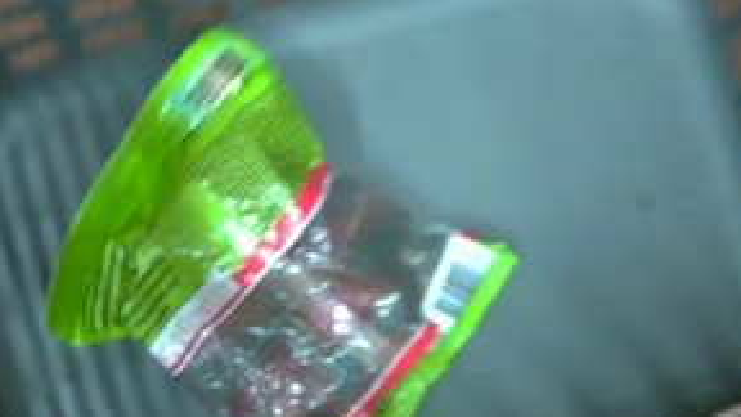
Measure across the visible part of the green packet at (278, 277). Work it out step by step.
Real span: about 15.4 cm
Opposite edges: (111, 158), (429, 385)
Apparent span = sqrt((429 - 111)^2 + (385 - 158)^2) = 391 px
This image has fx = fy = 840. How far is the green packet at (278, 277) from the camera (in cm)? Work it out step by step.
Distance from the camera = focal length * real span / apparent span = 840 * 15.4 / 391 = 33.1 cm
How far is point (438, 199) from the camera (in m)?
0.383
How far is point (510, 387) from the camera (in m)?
0.379
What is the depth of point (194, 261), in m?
0.308
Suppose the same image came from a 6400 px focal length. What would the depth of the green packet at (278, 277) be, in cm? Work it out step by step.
Distance from the camera = focal length * real span / apparent span = 6400 * 15.4 / 391 = 252.1 cm
